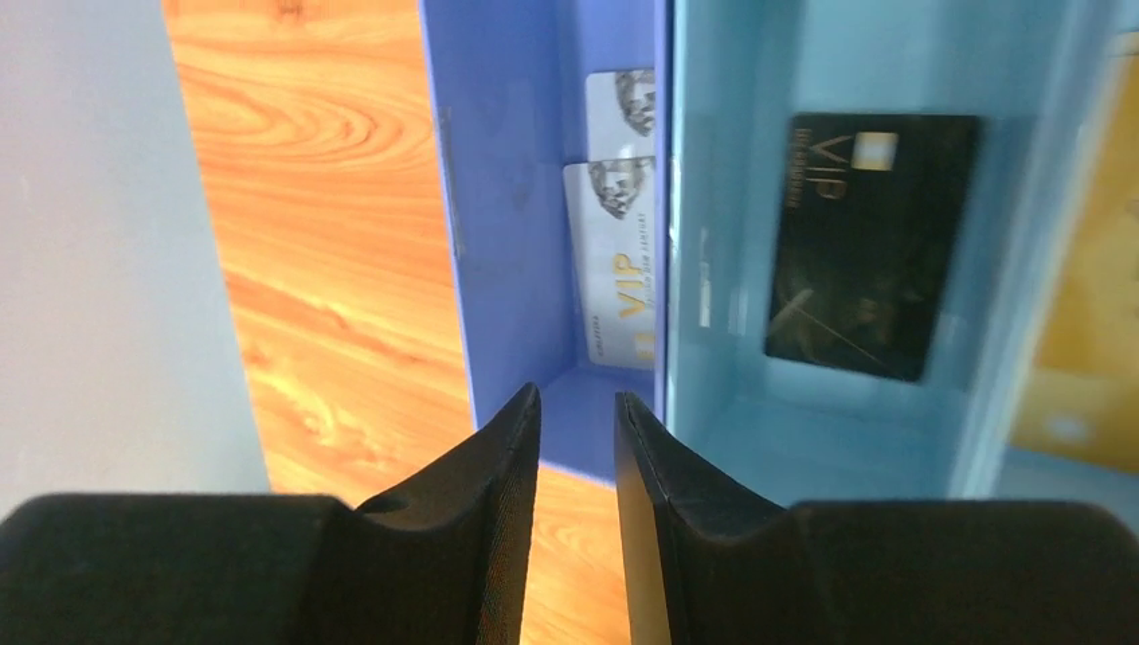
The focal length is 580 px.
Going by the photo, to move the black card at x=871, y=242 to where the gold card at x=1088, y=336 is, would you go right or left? Right.
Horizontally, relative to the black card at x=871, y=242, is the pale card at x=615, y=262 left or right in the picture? Left.
